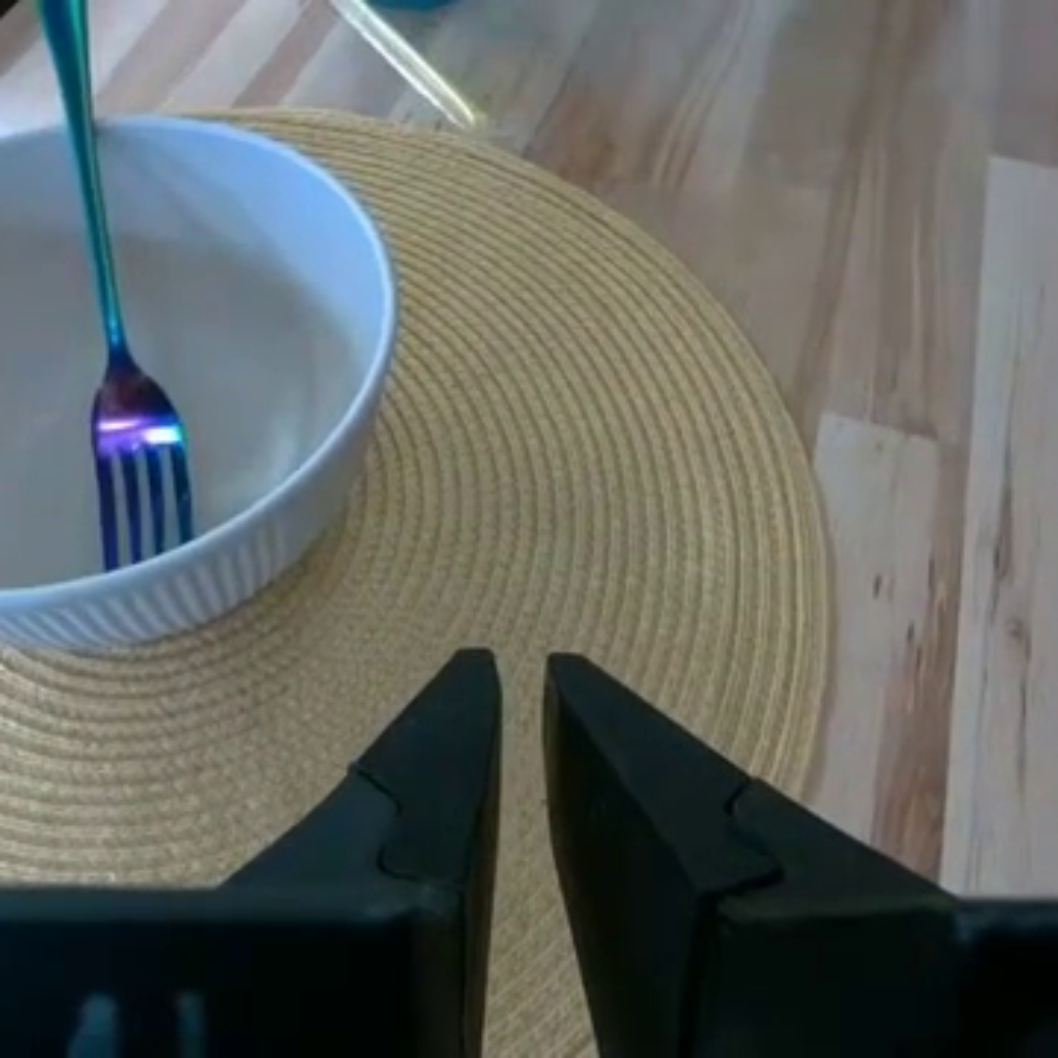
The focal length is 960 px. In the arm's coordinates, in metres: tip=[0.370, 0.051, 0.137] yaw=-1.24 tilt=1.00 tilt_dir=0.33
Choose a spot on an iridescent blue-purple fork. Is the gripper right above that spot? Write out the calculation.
Iridescent blue-purple fork: at (139, 424)
Going straight down, the gripper lands at: (498, 973)
Offset right in the picture ≈ -0.093 m
Offset up in the picture ≈ 0.126 m
Picture right, in the arm's axes = (cos(yaw), sin(yaw)) = (cos(-1.24), sin(-1.24)) = (0.325, -0.946)
Picture up, in the arm's axes = (-sin(yaw), cos(yaw)) = (0.946, 0.325)
Move = offset right * picture right + offset up * picture up = -0.093 * (0.325, -0.946) + 0.126 * (0.946, 0.325) = (0.089, 0.129) m
Target = tip + move = (0.370, 0.051) + (0.089, 0.129) = (0.459, 0.180) m
Distance to move = sqrt(0.089^2 + 0.129^2) = 0.157 m
Lined up (within 0.02 m)? 0.157 >= 0.02, so no
